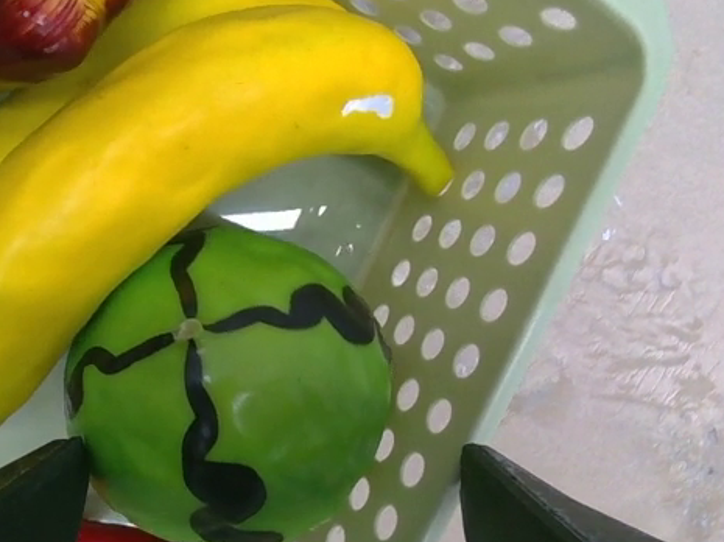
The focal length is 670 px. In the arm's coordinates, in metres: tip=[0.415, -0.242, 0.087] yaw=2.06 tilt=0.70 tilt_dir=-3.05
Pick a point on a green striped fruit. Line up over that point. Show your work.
Green striped fruit: at (234, 390)
Where the gripper would land: (271, 455)
Error right in the image: about -0.011 m
Error up in the image: about 0.020 m
Image right, in the arm's axes = (cos(yaw), sin(yaw)) = (cos(2.06), sin(2.06)) = (-0.470, 0.883)
Image up, in the arm's axes = (-sin(yaw), cos(yaw)) = (-0.883, -0.470)
Move = error right * image right + error up * image up = -0.011 * (-0.470, 0.883) + 0.020 * (-0.883, -0.470) = (-0.012, -0.019) m
Goal = tip + move = (0.415, -0.242) + (-0.012, -0.019) = (0.403, -0.261) m
Distance to move = sqrt((-0.012)^2 + (-0.019)^2) = 0.022 m
Lined up before the move (within 0.02 m)? 0.022 >= 0.02, so no
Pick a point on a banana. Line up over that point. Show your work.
Banana: at (136, 203)
Where the gripper would land: (271, 455)
Error right in the image: about -0.026 m
Error up in the image: about 0.053 m
Image right, in the arm's axes = (cos(yaw), sin(yaw)) = (cos(2.06), sin(2.06)) = (-0.470, 0.883)
Image up, in the arm's axes = (-sin(yaw), cos(yaw)) = (-0.883, -0.470)
Move = error right * image right + error up * image up = -0.026 * (-0.470, 0.883) + 0.053 * (-0.883, -0.470) = (-0.035, -0.048) m
Goal = tip + move = (0.415, -0.242) + (-0.035, -0.048) = (0.380, -0.290) m
Distance to move = sqrt((-0.035)^2 + (-0.048)^2) = 0.059 m
Lined up before the move (within 0.02 m)? 0.059 >= 0.02, so no
